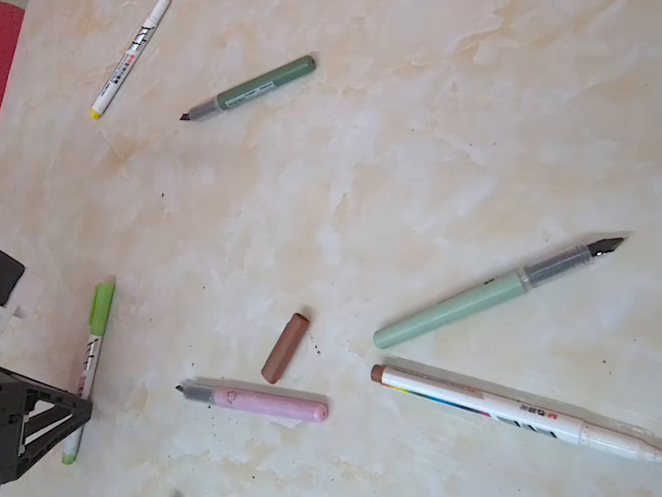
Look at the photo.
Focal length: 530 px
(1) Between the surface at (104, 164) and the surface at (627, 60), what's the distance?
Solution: 15.8 in.
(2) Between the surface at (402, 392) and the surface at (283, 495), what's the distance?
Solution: 3.8 in.
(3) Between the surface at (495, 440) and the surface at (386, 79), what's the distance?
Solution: 7.9 in.
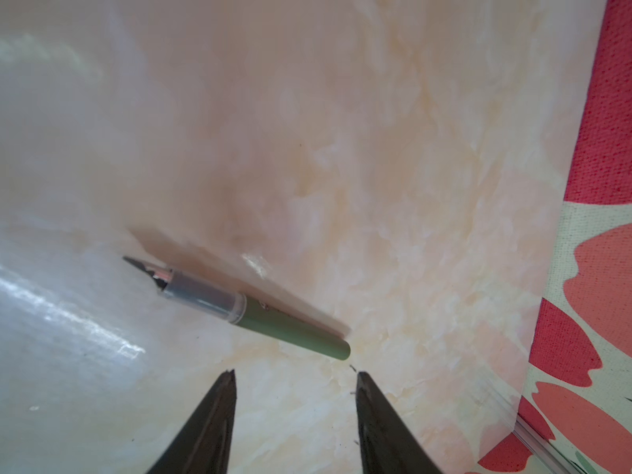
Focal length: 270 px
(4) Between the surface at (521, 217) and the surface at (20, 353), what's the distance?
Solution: 10.5 in.
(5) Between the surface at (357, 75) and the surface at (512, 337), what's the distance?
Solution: 13.0 in.
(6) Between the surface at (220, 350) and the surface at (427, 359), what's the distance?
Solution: 7.1 in.
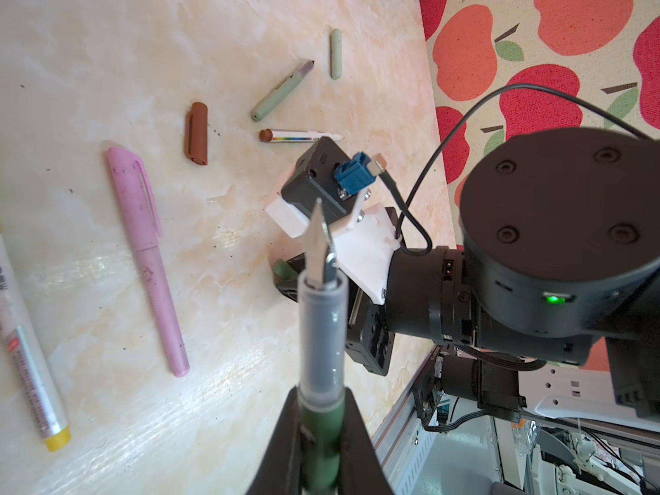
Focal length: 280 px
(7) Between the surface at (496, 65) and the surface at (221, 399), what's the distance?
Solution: 31.0 in.
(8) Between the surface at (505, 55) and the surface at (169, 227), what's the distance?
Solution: 29.8 in.
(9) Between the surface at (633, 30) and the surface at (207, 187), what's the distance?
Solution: 30.0 in.
